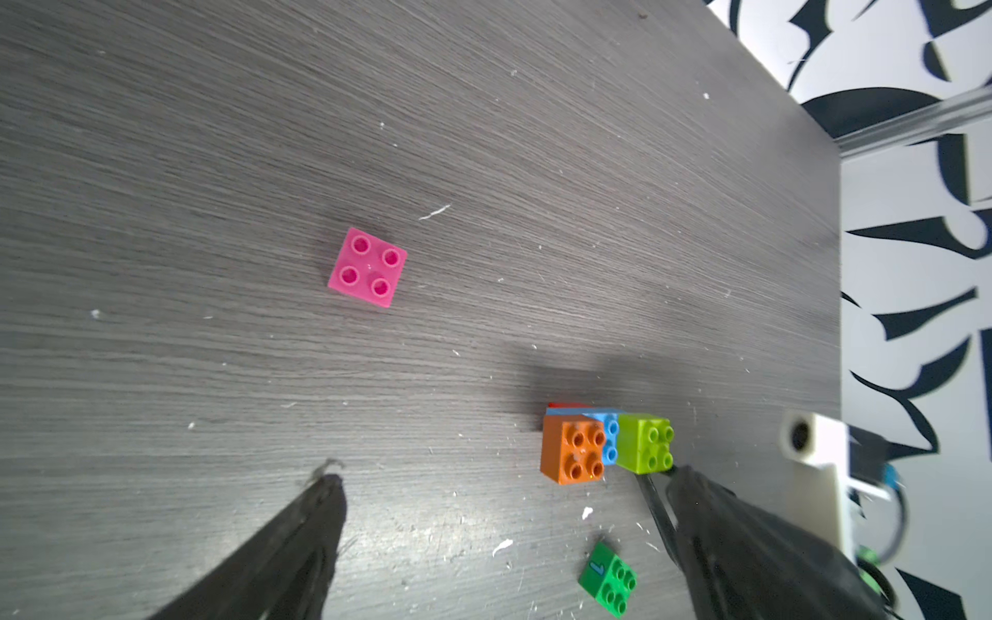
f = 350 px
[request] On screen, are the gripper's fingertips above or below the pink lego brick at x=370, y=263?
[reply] below
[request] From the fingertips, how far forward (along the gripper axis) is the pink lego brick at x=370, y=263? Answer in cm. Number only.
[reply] 11.1
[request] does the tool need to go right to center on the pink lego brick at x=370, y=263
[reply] no
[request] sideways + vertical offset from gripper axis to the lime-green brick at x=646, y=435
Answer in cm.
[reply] 9.4 right and 9.3 down
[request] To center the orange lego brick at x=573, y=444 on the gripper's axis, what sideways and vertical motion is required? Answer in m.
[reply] 0.040 right and 0.073 down
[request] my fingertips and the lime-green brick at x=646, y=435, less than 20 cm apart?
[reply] yes
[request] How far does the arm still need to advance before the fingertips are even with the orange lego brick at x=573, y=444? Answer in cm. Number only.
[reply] 8.1
